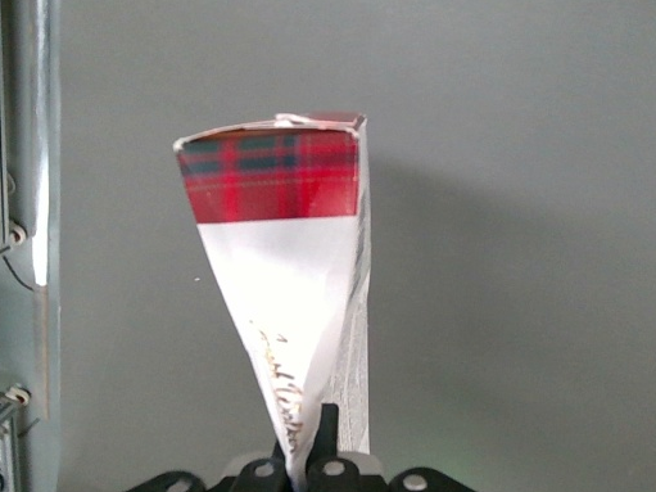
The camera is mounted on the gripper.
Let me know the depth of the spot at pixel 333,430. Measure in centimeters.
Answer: 14.0
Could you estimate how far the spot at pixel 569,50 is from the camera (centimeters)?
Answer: 45.0
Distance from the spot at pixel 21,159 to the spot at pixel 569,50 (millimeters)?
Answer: 1491
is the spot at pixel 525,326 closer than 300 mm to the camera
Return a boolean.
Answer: false
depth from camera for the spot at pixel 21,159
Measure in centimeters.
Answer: 145.8
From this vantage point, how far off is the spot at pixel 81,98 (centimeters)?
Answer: 54.4
